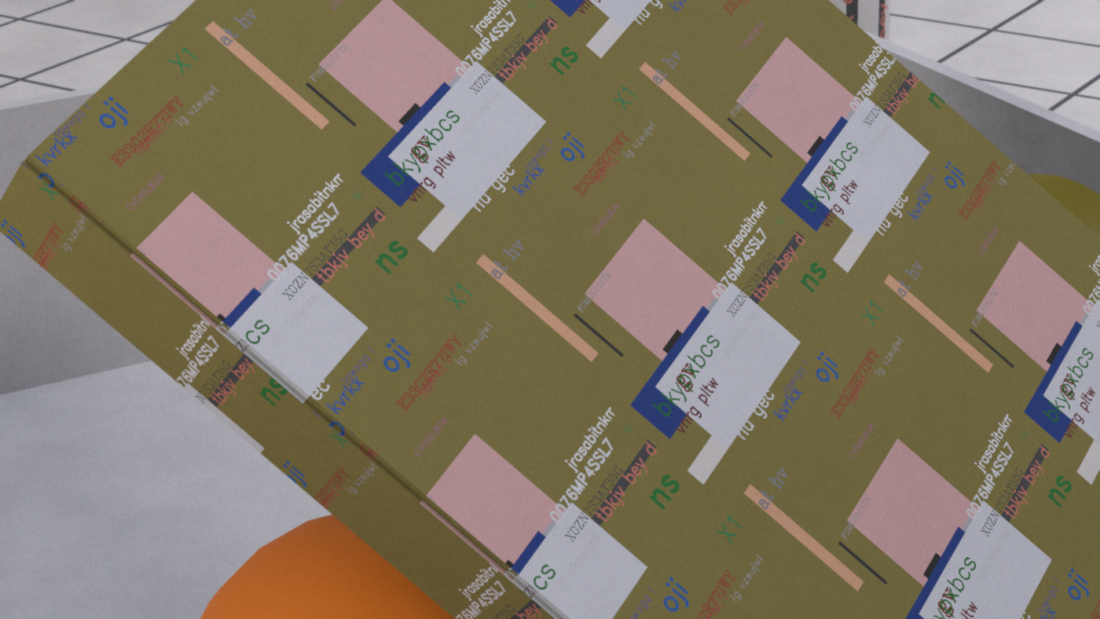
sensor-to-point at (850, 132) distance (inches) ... 17.1
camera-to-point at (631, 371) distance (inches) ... 15.2
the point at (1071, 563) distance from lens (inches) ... 16.1
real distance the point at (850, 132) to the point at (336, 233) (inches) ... 4.1
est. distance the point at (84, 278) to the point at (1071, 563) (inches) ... 6.5
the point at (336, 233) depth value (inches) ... 14.7
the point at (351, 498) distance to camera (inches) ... 14.5
